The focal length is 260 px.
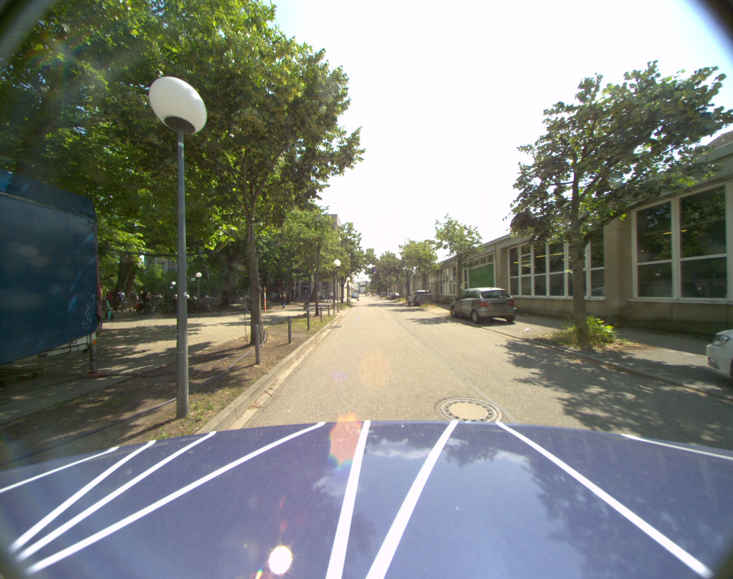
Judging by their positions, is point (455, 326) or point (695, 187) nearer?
point (695, 187)

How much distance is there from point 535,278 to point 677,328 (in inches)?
268

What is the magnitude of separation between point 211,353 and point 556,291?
1603cm

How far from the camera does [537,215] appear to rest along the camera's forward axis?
849 cm

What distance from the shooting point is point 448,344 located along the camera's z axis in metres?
7.80

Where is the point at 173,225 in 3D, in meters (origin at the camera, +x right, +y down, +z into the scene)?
(-2.24, -0.77, 2.97)

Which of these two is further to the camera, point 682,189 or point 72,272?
point 682,189

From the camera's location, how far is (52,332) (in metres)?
3.79

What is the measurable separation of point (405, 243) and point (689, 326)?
2825cm

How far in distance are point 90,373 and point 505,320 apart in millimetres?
14156

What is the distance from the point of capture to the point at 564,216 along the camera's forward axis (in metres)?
8.55

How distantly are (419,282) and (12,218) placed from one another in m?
42.3

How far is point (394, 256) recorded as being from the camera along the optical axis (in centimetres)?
3323

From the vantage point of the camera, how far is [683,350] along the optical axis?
5.95 m

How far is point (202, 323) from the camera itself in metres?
13.2

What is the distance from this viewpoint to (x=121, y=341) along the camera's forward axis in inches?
321

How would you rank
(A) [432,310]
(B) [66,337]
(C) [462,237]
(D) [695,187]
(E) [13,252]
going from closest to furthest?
(E) [13,252] → (B) [66,337] → (D) [695,187] → (C) [462,237] → (A) [432,310]

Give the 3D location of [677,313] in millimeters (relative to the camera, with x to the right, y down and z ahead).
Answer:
(9016, 619, 7496)

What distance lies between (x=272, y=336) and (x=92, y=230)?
18.8 feet

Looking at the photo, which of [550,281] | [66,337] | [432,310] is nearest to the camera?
[66,337]

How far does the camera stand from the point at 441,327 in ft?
37.0

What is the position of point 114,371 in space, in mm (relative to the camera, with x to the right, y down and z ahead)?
(-5127, 1590, 5204)

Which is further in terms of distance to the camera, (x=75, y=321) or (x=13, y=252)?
(x=75, y=321)
